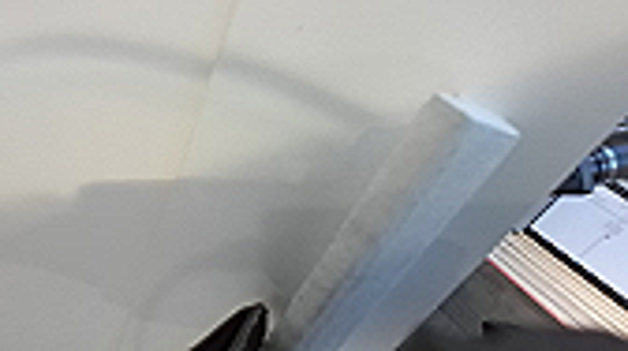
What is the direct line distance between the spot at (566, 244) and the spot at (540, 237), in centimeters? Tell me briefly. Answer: The spot at (566, 244) and the spot at (540, 237) sit about 20.4 centimeters from each other.
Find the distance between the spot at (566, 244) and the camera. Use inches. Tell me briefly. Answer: Seen from the camera, the spot at (566, 244) lies at a depth of 118.0 inches.
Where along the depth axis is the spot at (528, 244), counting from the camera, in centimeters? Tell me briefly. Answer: Measured from the camera, the spot at (528, 244) is 298.8 centimeters away.
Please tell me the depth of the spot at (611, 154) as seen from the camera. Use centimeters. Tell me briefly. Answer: Looking through the camera, the spot at (611, 154) is about 43.7 centimeters away.
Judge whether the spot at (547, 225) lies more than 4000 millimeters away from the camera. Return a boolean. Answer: False
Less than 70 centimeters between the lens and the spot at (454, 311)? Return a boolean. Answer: False
